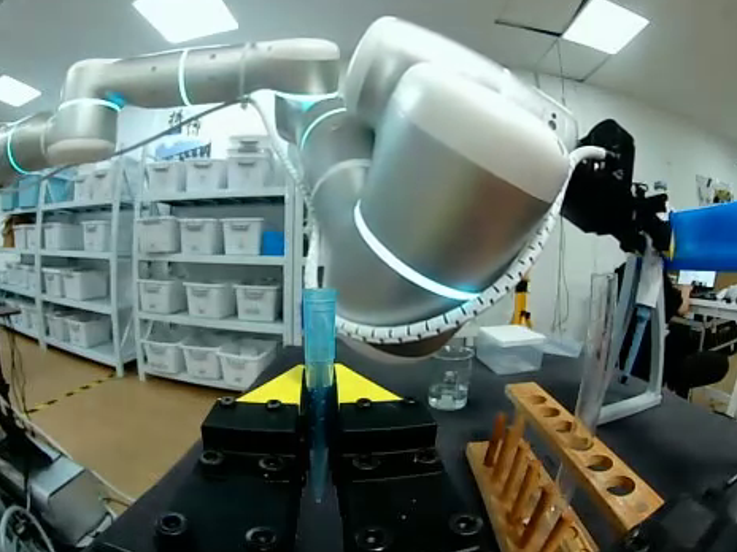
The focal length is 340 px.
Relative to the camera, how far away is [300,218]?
1.923 metres

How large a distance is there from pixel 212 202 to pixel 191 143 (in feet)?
2.478

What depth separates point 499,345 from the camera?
579 millimetres

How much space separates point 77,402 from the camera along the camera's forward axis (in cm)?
140.8

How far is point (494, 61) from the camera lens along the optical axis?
7.548 ft

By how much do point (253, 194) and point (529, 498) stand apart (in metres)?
2.057

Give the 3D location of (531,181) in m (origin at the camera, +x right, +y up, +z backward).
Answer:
(0.084, 0.045, -0.152)

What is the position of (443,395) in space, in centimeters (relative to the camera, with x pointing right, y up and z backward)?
(10.9, -16.9, -44.5)

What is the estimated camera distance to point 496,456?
0.285 metres

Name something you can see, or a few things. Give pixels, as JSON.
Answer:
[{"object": "clear tube", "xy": [593, 343]}, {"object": "upright blue-tinted test tube", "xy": [318, 329]}, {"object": "rack", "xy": [582, 460]}]

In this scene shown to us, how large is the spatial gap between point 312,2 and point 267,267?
1.949 m

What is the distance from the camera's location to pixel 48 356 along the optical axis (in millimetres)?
1899

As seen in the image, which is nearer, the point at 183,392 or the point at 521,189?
the point at 521,189

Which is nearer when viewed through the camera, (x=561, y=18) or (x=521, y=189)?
(x=521, y=189)

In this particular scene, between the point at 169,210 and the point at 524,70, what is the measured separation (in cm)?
335.6

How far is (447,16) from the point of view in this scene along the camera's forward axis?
1.795 meters

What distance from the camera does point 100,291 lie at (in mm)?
2231

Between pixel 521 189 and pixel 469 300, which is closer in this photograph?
pixel 521 189
